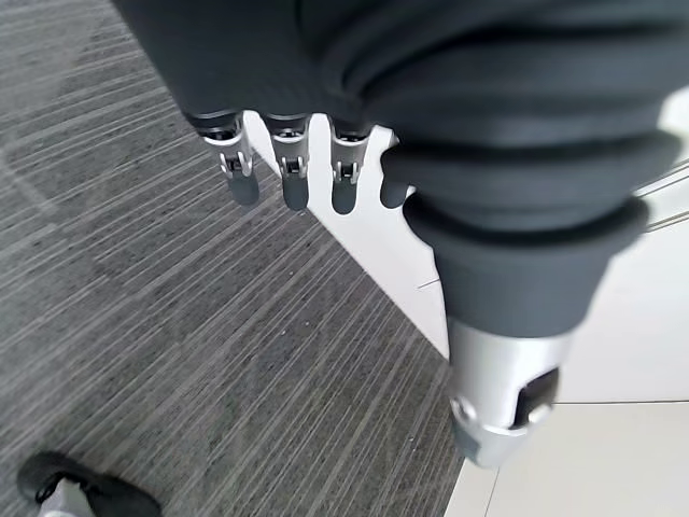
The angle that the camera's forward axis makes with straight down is 39°.
